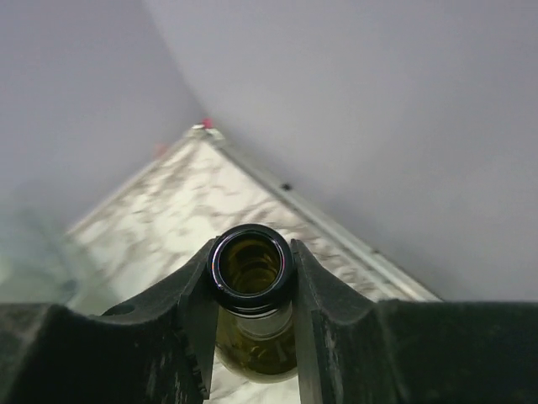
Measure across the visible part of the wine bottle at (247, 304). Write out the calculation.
Actual size: about 2.6 cm
Edges: (220, 306), (290, 301)
Size in the image = sqrt((290 - 220)^2 + (306 - 301)^2) = 70 px
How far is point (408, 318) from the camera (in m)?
0.033
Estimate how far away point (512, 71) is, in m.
0.172
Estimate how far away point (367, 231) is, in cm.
45.4
